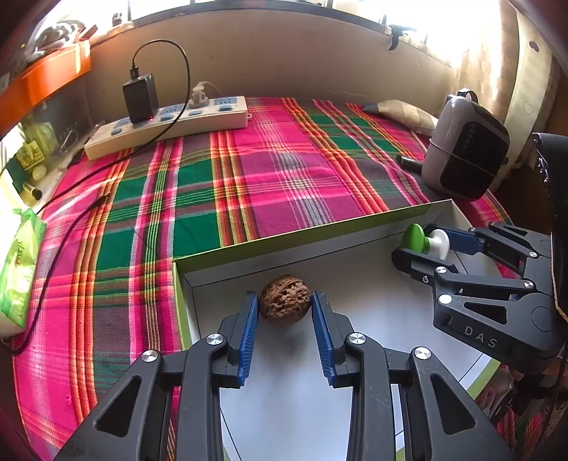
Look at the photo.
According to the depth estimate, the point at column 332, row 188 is 8 inches from the camera.
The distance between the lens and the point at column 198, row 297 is 5 inches.
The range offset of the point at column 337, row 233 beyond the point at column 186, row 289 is 1 inch.
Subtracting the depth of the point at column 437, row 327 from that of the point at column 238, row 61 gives 10 inches.
